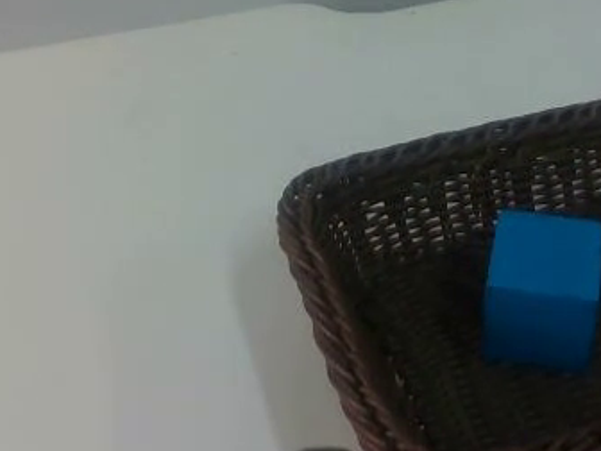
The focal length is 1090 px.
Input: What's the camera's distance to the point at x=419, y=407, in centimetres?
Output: 49.1 cm.
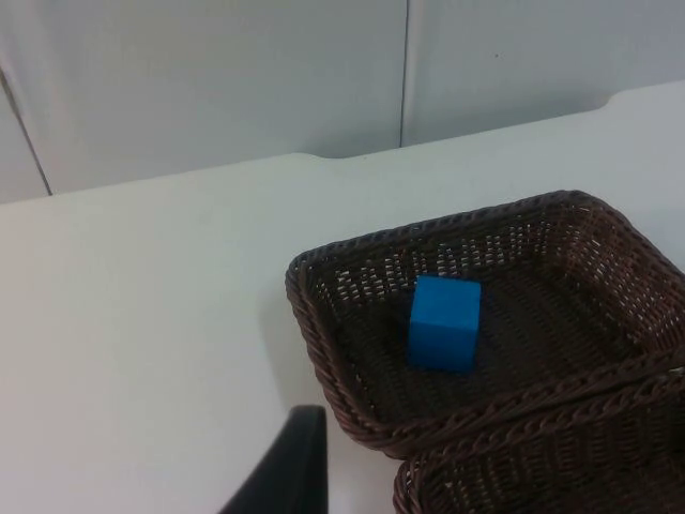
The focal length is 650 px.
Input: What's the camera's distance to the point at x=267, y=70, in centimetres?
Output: 67.3 cm.
